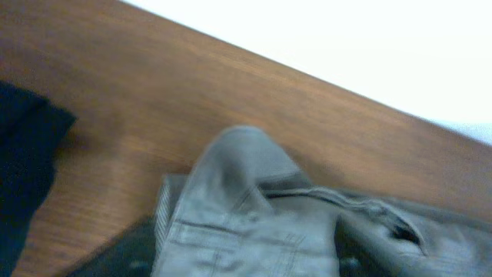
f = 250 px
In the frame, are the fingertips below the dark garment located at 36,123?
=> Yes.
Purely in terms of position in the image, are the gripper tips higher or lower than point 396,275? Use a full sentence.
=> The gripper tips are higher in the image.
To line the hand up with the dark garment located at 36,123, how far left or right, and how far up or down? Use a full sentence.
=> The end effector points straight at the dark garment located at 36,123 after shifting 137 millimeters left and 10 millimeters up.
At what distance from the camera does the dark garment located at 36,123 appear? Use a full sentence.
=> Measured from the camera, the dark garment located at 36,123 is 162 millimeters away.
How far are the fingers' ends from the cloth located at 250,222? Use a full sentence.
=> The separation between the fingertips and the cloth located at 250,222 measures 110 millimeters.
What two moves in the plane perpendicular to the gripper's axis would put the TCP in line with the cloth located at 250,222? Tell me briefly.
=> Go 4 millimeters right and 76 millimeters down.
